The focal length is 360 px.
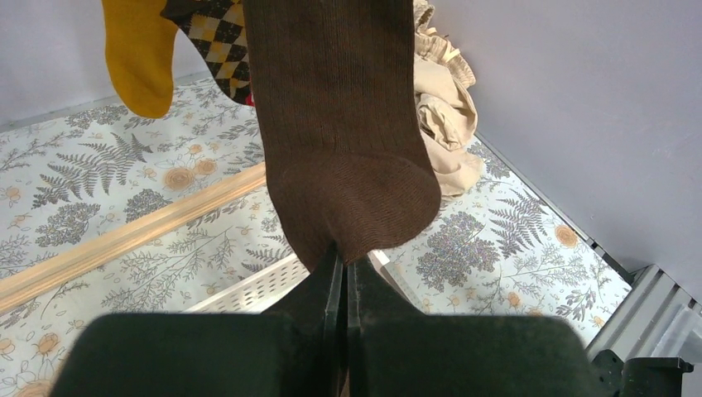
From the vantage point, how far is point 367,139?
0.159 metres

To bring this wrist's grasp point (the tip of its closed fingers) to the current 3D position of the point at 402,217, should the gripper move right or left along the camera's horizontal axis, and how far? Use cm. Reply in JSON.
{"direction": "right", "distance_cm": 2.1}

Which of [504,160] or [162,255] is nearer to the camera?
[162,255]

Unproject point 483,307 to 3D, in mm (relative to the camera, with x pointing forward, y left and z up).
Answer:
(497, -183, -147)

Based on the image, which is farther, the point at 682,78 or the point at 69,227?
the point at 682,78

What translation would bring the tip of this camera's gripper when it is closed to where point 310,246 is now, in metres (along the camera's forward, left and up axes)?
(-0.003, 0.015, 0.001)

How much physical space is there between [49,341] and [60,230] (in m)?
0.134

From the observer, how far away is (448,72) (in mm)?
674

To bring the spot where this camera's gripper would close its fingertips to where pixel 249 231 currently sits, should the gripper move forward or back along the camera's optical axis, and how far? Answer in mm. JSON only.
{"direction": "forward", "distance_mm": 336}

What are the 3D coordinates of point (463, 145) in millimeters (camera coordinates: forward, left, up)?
(644, -201, 102)

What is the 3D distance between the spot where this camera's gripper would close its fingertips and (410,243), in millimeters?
391

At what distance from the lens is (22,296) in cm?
37.4

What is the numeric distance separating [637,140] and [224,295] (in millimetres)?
631

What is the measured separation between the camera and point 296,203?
0.157m

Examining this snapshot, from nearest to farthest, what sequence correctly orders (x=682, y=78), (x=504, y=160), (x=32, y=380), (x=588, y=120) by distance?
(x=32, y=380)
(x=682, y=78)
(x=588, y=120)
(x=504, y=160)

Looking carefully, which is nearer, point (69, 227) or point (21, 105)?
point (69, 227)

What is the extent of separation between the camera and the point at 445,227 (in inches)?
21.87

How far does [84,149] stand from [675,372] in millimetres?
745

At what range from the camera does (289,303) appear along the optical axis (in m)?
0.083

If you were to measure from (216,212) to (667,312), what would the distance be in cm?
70.6

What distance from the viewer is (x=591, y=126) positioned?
587mm

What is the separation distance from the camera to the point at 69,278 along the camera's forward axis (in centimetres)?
39.8

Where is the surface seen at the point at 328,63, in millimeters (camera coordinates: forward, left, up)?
(157, 11, 62)

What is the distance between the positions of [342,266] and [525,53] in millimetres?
657

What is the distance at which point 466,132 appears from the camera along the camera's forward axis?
64.7cm

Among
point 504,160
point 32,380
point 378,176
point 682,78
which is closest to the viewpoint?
point 378,176

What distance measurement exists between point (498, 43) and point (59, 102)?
28.80 inches
